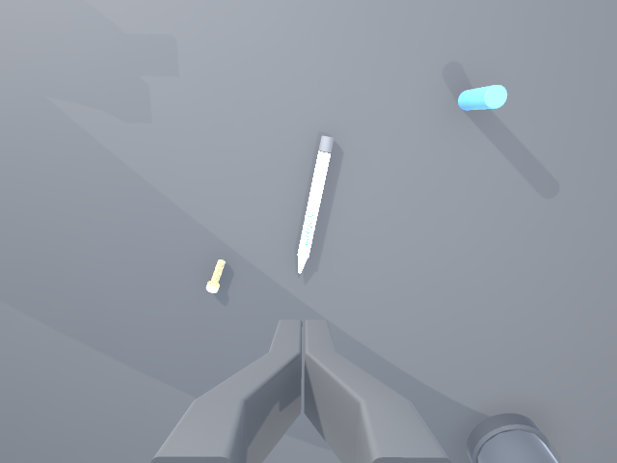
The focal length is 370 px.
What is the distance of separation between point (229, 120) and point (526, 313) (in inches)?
14.44

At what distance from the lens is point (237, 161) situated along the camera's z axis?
0.355 m

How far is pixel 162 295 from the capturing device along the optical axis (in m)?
0.397

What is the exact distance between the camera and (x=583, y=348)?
0.412m

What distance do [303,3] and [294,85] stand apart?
0.216ft

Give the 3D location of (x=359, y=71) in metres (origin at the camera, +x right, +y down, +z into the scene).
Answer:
(0.045, -0.143, 0.332)

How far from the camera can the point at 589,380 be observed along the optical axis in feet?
1.390

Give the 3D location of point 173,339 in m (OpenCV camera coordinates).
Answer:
(-0.151, 0.120, 0.413)

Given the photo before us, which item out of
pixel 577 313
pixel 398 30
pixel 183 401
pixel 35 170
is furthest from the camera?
pixel 183 401

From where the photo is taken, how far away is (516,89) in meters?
0.335

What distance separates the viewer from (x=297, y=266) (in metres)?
0.386

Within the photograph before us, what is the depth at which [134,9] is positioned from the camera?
31.9cm

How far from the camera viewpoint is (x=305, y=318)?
1.325 feet

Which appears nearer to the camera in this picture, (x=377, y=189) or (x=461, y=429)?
(x=377, y=189)

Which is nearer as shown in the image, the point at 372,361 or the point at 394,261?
the point at 394,261

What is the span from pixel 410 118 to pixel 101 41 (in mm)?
283

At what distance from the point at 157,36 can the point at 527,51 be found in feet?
1.066
